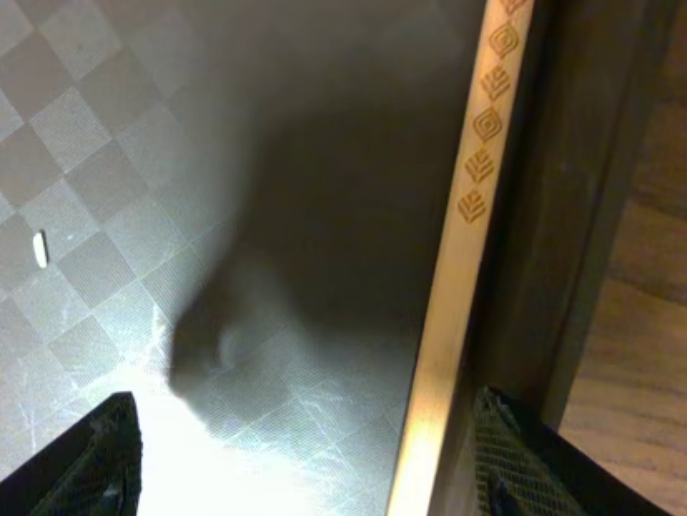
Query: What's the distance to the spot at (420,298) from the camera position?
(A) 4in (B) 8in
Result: A
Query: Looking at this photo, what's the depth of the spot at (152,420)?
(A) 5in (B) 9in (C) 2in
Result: A
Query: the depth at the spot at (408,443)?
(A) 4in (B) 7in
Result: A
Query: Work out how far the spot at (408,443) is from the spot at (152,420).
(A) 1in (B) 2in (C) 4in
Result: B
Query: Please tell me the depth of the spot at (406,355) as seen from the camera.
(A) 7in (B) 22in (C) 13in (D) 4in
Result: D
